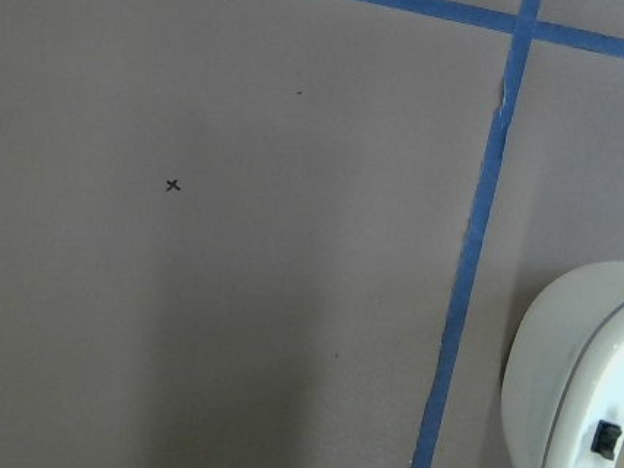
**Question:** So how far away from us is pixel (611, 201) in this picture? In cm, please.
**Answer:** 35.0 centimetres.

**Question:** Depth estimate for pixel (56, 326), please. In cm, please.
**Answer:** 38.8 centimetres.

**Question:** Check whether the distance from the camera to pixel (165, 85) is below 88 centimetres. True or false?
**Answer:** True.

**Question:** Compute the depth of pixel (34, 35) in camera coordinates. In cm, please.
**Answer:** 37.9 centimetres.

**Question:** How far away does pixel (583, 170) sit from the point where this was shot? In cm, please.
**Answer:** 35.1 centimetres.

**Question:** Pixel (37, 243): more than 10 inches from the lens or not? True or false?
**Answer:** True.

